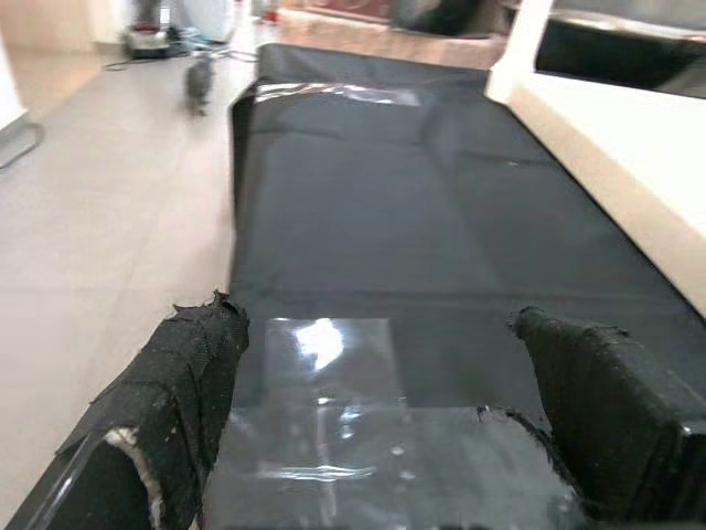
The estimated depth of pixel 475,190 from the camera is 409 millimetres.
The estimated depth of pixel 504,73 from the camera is 585 millimetres.
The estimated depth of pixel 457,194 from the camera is 397 millimetres.
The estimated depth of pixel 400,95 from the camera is 585 millimetres.
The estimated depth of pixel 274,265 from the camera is 289 millimetres.
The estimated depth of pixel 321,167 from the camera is 402 millimetres.
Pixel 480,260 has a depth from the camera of 326 millimetres.
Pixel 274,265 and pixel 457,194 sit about 188 millimetres from each other.
